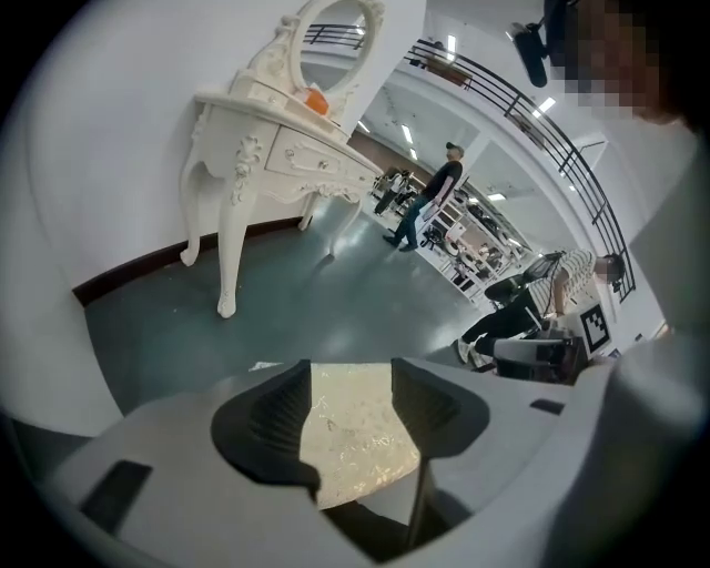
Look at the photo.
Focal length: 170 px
1. Point to a white carved dressing table. Write "can't see it" for anything that's not in the picture.
(277, 145)
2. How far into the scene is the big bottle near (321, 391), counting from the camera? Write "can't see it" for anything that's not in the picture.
can't see it
3. Point to a person. Write "can't see it" for anything that's not in the picture.
(440, 182)
4. the depth at the spot at pixel (340, 307)?
roughly 104.4 centimetres
